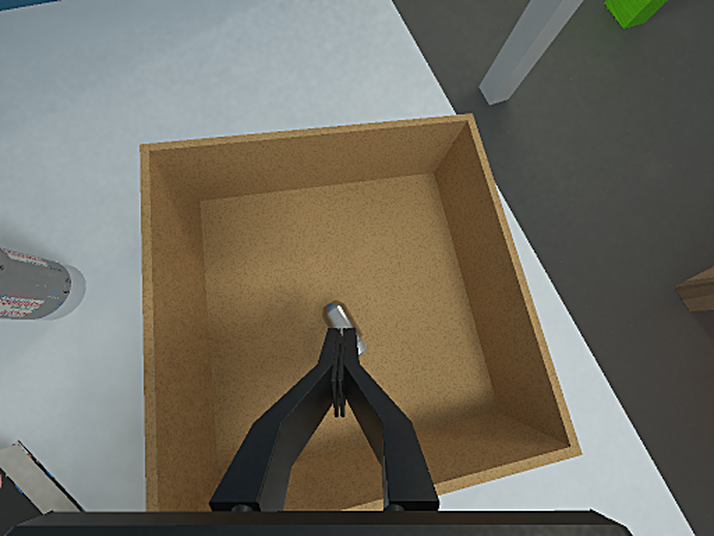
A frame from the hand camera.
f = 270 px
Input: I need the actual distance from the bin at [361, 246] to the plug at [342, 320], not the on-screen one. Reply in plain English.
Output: The bin at [361, 246] and the plug at [342, 320] sit about 3.2 inches from each other.
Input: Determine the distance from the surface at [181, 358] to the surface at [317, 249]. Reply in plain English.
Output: The real-world distance between the surface at [181, 358] and the surface at [317, 249] is approximately 5.7 inches.
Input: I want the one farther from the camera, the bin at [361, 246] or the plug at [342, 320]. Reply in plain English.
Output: Between the bin at [361, 246] and the plug at [342, 320], the object deeper in the scene is the bin.
